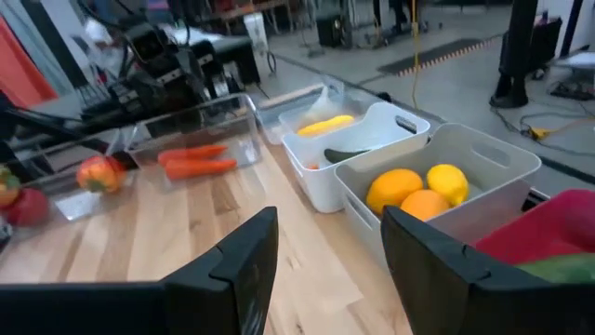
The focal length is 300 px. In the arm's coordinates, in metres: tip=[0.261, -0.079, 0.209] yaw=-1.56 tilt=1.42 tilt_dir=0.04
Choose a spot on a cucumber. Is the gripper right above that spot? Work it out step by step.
Cucumber: at (331, 154)
Where the gripper would land: below the picture
Offset right in the picture ~ 0.007 m
Offset up in the picture ~ 0.357 m
Picture right, in the arm's axes = (cos(yaw), sin(yaw)) = (cos(-1.56), sin(-1.56)) = (0.011, -1.000)
Picture up, in the arm's axes = (-sin(yaw), cos(yaw)) = (1.000, 0.011)
Move = offset right * picture right + offset up * picture up = 0.007 * (0.011, -1.000) + 0.357 * (1.000, 0.011) = (0.357, -0.003) m
Target = tip + move = (0.261, -0.079) + (0.357, -0.003) = (0.618, -0.082) m
Length of the move = sqrt(0.357**2 + (-0.003)**2) = 0.357 m
Lined up (within 0.02 m)? 0.357 >= 0.02, so no
